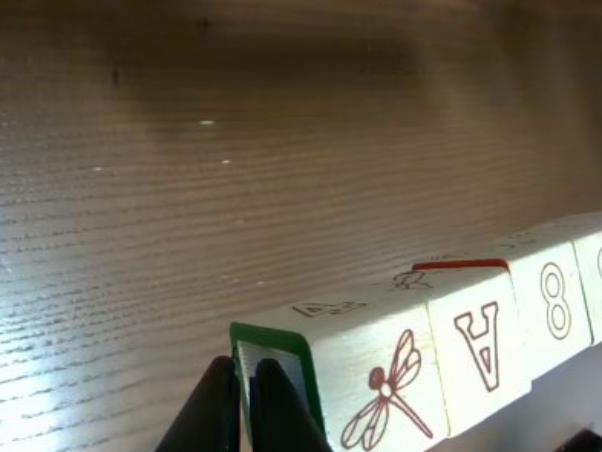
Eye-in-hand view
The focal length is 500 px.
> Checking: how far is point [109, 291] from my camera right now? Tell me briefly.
That's 17.7cm.
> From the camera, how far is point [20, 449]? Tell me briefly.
The camera is 17.1cm from point [20, 449].
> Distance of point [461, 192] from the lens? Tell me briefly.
I'd say 30.3cm.
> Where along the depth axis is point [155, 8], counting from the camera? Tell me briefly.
It's roughly 16.1cm from the lens.
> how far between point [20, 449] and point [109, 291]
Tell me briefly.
My estimate is 6.5cm.
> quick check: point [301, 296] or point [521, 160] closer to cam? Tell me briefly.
Point [301, 296], I think.
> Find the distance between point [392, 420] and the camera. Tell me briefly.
9.8cm from the camera.
